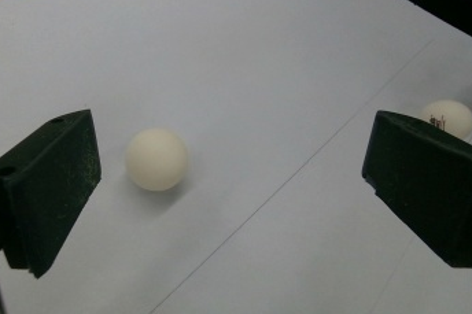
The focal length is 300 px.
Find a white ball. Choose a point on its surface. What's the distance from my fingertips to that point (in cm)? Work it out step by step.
Where the fingertips would meet: pixel (225, 136), depth ≈ 10.8 cm
White ball: pixel (157, 152), depth ≈ 17.5 cm
Forward = object depth − fingertip depth = 17.5 − 10.8 = 6.7 cm
Right of the fingertips ≈ -3.7 cm
Down from the fingertips ≈ 0.7 cm
Straight-line distance = √(forward² + right² + down²) = √(6.7² + (-3.7)² + 0.7²) = 7.7 cm
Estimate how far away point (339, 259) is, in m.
0.197
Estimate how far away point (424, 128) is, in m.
0.078
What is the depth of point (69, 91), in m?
0.231
